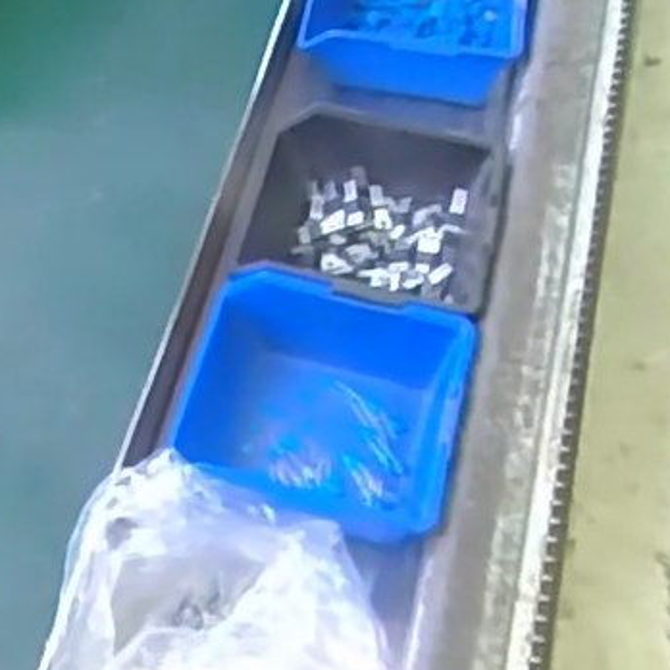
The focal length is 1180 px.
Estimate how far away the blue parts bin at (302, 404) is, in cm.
60.4
